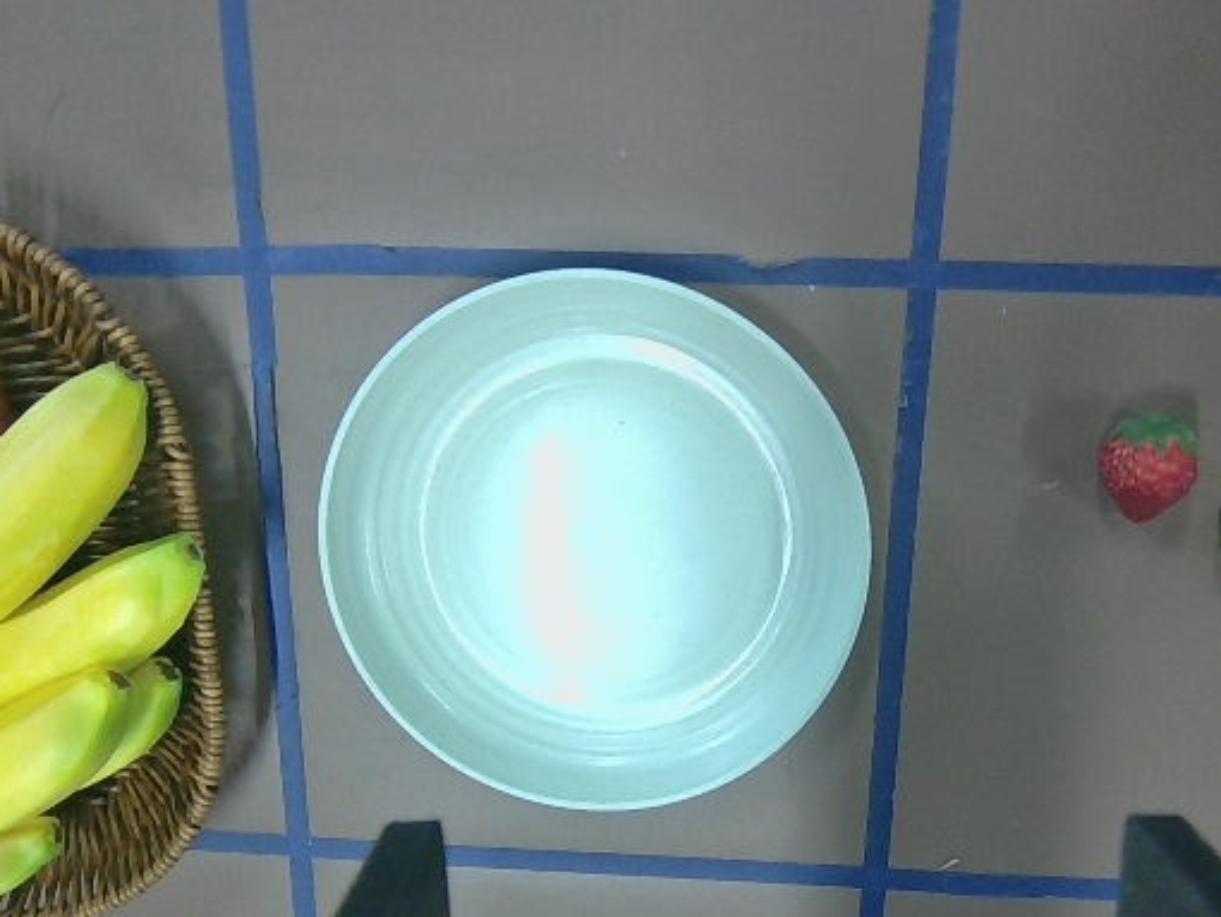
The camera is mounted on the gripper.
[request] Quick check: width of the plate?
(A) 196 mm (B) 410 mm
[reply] (A)
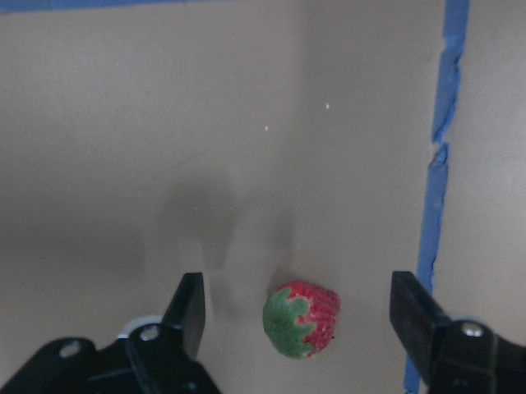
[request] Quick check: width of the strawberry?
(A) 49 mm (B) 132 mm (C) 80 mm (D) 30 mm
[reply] (D)
